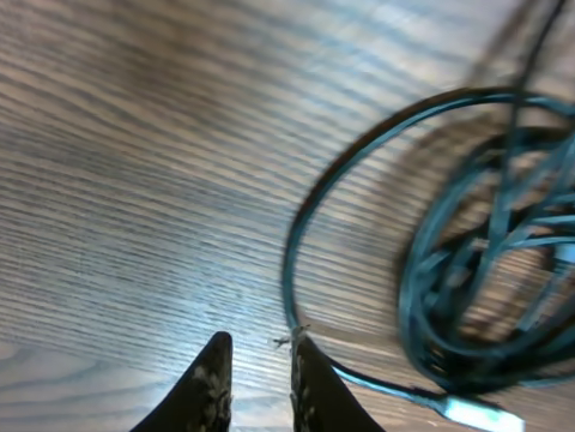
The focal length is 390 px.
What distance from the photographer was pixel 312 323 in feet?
0.550

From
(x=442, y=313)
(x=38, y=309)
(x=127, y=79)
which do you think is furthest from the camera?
(x=442, y=313)

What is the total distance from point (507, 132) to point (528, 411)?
0.499ft

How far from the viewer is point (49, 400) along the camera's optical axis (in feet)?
0.548

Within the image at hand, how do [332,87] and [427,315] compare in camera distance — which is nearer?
[332,87]

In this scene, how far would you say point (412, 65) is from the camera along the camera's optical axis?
132 millimetres

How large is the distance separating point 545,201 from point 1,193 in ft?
0.659

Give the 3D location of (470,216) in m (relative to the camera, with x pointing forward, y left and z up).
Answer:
(0.157, -0.072, 0.000)

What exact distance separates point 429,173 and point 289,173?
5.3 centimetres

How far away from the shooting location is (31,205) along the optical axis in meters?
0.133

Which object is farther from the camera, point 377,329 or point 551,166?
point 377,329

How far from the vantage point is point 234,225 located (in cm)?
14.6

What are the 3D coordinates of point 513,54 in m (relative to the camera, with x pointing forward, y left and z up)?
(0.135, -0.077, 0.055)

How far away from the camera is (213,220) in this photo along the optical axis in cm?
14.4

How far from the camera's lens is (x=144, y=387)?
170mm

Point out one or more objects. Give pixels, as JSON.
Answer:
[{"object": "cables", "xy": [424, 288]}]

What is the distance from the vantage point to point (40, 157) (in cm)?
12.8

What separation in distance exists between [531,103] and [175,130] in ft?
0.414
